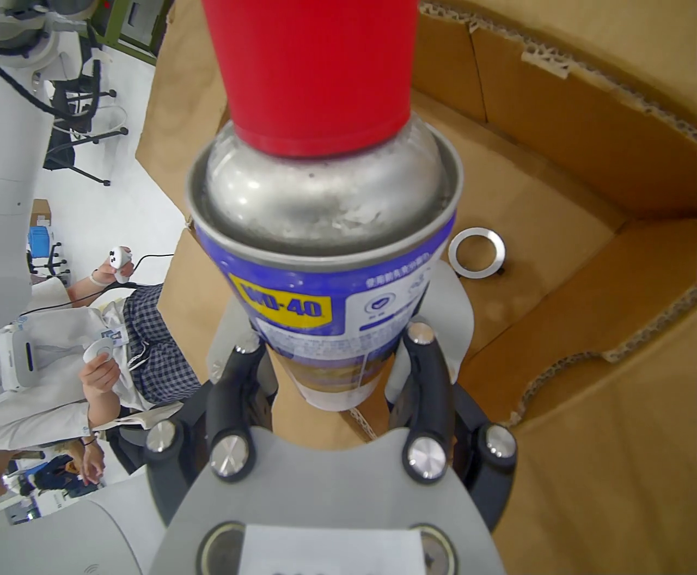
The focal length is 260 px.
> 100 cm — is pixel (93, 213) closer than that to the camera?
no
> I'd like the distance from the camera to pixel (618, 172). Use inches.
5.7 in
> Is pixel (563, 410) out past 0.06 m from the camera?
yes
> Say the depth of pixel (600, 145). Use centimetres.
13.4 cm
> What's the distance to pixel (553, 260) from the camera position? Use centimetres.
23.0 cm
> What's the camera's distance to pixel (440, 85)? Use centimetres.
21.8 cm
